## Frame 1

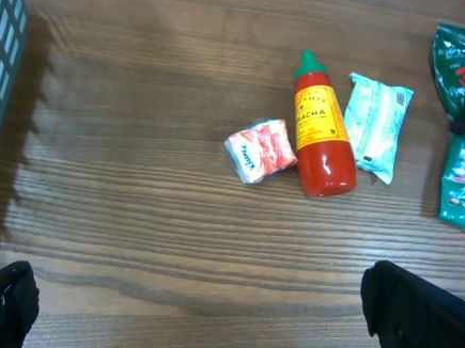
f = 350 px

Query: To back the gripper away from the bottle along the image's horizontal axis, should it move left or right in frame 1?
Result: left
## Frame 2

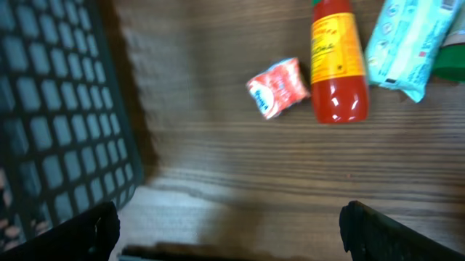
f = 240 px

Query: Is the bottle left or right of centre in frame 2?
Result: right
